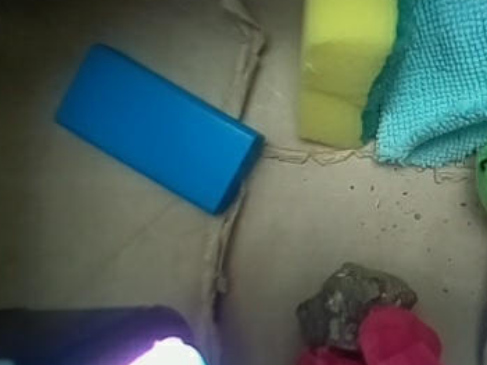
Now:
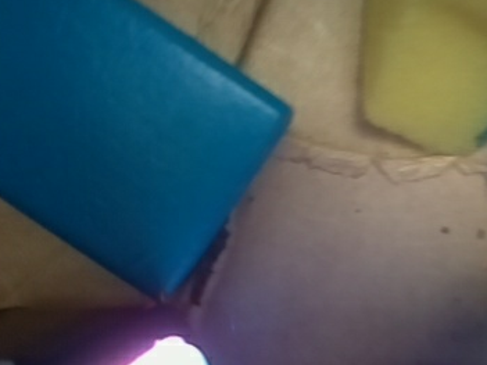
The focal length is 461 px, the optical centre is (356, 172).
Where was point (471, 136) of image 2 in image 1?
[356, 139]
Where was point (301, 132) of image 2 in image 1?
[274, 144]
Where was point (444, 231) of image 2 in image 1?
[352, 187]
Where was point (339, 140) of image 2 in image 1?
[293, 147]
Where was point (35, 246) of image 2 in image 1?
[158, 205]
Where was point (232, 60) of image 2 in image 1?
[237, 115]
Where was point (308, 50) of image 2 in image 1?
[275, 105]
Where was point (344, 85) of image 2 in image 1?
[293, 120]
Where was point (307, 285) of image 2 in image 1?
[283, 218]
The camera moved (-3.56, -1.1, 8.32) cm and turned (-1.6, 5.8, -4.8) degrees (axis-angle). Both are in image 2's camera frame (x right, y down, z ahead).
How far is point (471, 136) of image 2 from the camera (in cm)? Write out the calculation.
Same point in image 1: (356, 139)
Lens distortion: small
Without the rotation = (356, 139) rotated by (1.6, -5.8, 4.8) degrees = (313, 124)
Parallax in x = 313 − 471 = -158 px
Pixels from centre = 313 − 356 = -43 px
Depth = (focal length × move right − pixels from centre × move ahead) ÷ parallax = (461 × (-3.56) − (-43) × 8.32) ÷ (-158) = (-1641.16 − (-357.76)) ÷ (-158) = -1283.4 ÷ (-158) = 8.1 cm
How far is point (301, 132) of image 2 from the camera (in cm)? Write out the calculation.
Same point in image 1: (274, 144)
Lens distortion: small
Without the rotation = (274, 144) rotated by (1.6, -5.8, 4.8) degrees = (228, 121)
Parallax in x = 228 − 301 = -73 px
Pixels from centre = 228 − 356 = -128 px
Depth = (focal length × move right − pixels from centre × move ahead) ÷ parallax = (461 × (-3.56) − (-128) × 8.32) ÷ (-73) = (-1641.16 − (-1064.96)) ÷ (-73) = -576.2 ÷ (-73) = 7.9 cm
